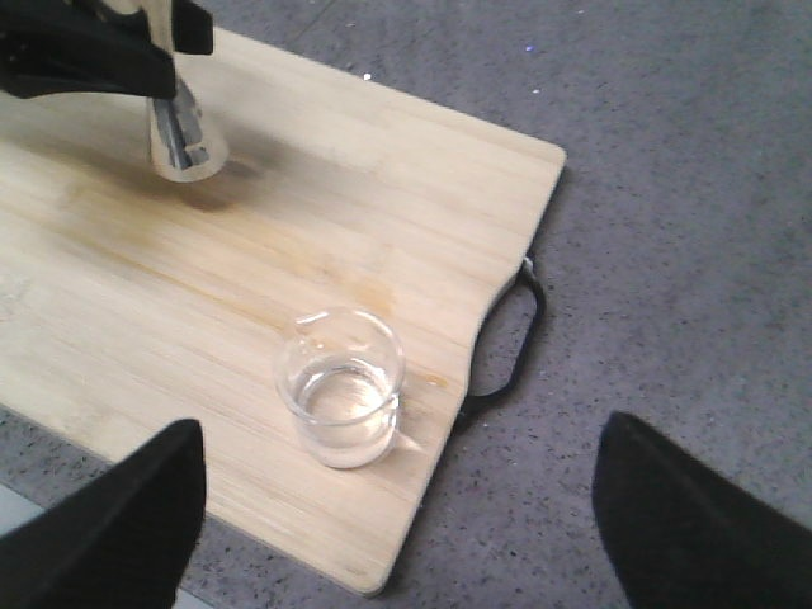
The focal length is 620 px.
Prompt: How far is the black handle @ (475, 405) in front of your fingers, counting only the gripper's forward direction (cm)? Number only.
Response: 15.6

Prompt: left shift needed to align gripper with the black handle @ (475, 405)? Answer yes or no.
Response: No

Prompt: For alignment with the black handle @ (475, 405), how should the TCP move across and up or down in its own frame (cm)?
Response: right by 3.2 / down by 8.2

